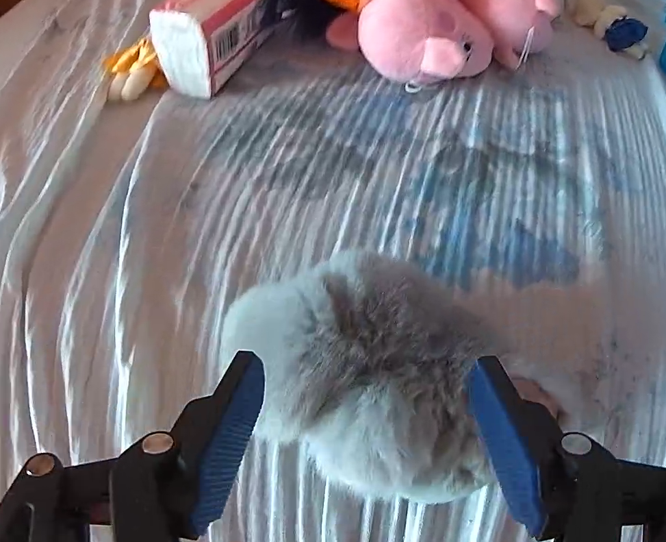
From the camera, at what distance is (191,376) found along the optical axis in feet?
0.709

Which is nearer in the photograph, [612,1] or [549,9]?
[549,9]

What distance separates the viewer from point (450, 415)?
14.8cm

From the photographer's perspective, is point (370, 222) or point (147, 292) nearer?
point (147, 292)

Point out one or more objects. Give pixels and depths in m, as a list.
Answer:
- striped bed [56, 269]: 0.240 m
- grey fluffy toy [371, 386]: 0.152 m

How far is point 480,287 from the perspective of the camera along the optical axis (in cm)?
23.9

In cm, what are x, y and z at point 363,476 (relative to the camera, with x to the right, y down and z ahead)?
(1.1, 7.9, 14.8)

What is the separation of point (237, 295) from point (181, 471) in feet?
0.552

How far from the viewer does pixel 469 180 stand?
0.274 metres

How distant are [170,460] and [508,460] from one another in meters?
0.070

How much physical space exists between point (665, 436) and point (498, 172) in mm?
220

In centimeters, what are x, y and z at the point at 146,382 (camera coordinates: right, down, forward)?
(-10.4, 6.2, 21.2)

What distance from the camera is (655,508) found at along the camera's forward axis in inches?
2.17

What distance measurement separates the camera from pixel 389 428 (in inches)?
5.73

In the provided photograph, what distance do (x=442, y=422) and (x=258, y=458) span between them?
0.334 feet

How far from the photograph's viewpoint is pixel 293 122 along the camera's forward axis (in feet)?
0.973

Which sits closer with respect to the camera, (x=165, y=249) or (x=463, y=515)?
(x=463, y=515)

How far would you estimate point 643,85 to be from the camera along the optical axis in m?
0.345
